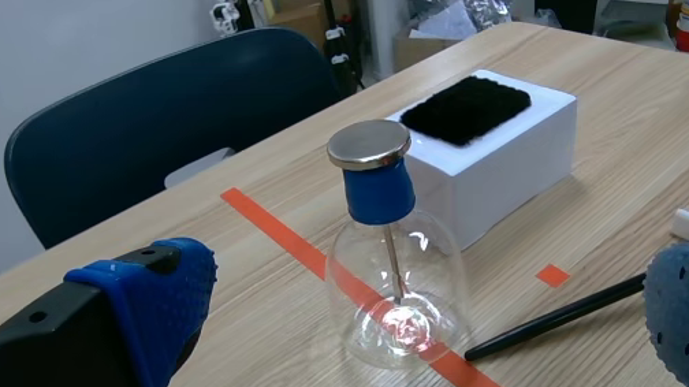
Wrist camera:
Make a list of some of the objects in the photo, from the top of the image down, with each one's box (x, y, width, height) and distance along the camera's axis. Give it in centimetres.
white plastic holder: [209, 1, 30, 37], 169.1 cm
cardboard box: [271, 3, 57, 46], 227.5 cm
cardboard box: [394, 26, 65, 46], 221.8 cm
dark blue chair: [4, 27, 336, 221], 65.1 cm
white box: [406, 70, 171, 180], 42.0 cm
clear glass bottle: [325, 120, 144, 249], 32.8 cm

